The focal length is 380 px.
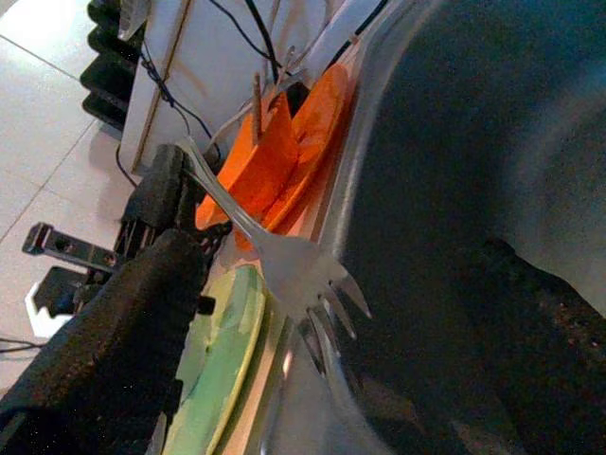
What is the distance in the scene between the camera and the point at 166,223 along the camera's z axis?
207 millimetres

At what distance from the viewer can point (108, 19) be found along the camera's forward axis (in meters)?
0.594

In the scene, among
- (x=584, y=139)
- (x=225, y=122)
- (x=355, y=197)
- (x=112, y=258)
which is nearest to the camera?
(x=112, y=258)

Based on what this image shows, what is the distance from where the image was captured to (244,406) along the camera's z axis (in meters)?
0.239

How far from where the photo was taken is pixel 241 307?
31.8 cm

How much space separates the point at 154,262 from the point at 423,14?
0.321 metres

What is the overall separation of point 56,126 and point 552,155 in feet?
2.997

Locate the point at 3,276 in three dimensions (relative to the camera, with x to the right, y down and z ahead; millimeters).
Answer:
(-558, 103, 708)

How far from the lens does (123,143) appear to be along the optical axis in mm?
771

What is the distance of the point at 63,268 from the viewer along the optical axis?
23.2 centimetres

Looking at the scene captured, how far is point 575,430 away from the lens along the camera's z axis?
62mm

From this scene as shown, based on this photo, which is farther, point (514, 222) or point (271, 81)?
point (271, 81)

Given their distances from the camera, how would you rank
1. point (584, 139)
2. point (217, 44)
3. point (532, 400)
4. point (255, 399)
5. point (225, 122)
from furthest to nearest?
1. point (225, 122)
2. point (217, 44)
3. point (584, 139)
4. point (255, 399)
5. point (532, 400)

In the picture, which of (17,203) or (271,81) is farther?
(17,203)

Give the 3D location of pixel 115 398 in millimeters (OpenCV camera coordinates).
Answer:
(-30, 28, 60)

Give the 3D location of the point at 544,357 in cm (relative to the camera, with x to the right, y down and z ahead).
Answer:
(4.4, 2.5, 6.8)

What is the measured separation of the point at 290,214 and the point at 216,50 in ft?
0.986

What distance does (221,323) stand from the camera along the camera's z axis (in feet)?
1.185

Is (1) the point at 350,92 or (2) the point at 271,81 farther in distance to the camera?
(2) the point at 271,81

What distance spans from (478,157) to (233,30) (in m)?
0.339

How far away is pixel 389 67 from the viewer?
1.063 ft

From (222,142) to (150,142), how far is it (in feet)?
0.601

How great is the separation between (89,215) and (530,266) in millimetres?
874
